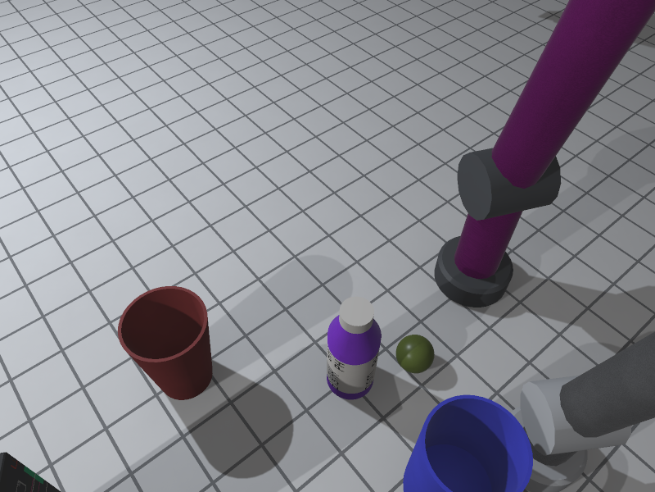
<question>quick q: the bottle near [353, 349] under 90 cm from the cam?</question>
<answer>Yes.</answer>
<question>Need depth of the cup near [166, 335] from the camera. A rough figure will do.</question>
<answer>Approx. 54 cm.</answer>
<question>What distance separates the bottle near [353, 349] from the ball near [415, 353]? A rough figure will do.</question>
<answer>Approx. 9 cm.</answer>
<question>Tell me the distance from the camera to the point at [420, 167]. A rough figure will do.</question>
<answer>Approx. 76 cm.</answer>
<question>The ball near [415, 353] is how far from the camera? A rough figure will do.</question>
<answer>Approx. 53 cm.</answer>
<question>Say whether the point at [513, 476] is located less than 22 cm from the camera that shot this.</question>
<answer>No.</answer>
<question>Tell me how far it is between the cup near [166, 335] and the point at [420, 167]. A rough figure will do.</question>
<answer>Approx. 42 cm.</answer>
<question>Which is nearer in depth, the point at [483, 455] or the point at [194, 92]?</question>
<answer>The point at [483, 455].</answer>
